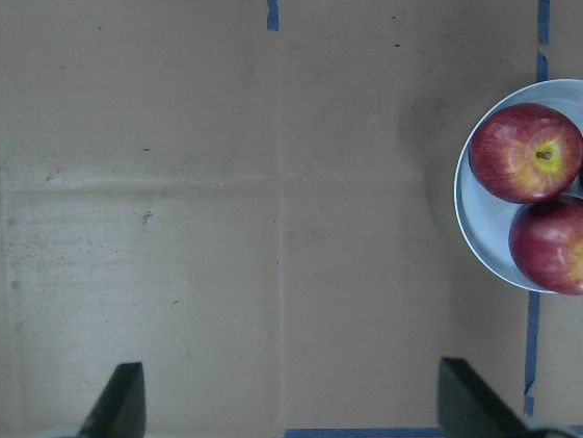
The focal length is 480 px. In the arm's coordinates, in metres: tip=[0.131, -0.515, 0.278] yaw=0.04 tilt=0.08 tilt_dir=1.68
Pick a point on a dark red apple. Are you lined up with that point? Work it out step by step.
Dark red apple: pixel (526, 150)
Going straight down, the gripper lands at: (270, 254)
Error right in the image ~ 0.191 m
Error up in the image ~ 0.084 m
Image right, in the arm's axes = (cos(yaw), sin(yaw)) = (cos(0.04), sin(0.04)) = (0.999, 0.040)
Image up, in the arm's axes = (-sin(yaw), cos(yaw)) = (-0.040, 0.999)
Move = error right * image right + error up * image up = 0.191 * (0.999, 0.040) + 0.084 * (-0.040, 0.999) = (0.187, 0.092) m
New position = tip + move = (0.131, -0.515) + (0.187, 0.092) = (0.318, -0.423) m
Distance to move = sqrt(0.187**2 + 0.092**2) = 0.208 m
Lined up (within 0.02 m)? 0.208 >= 0.02, so no
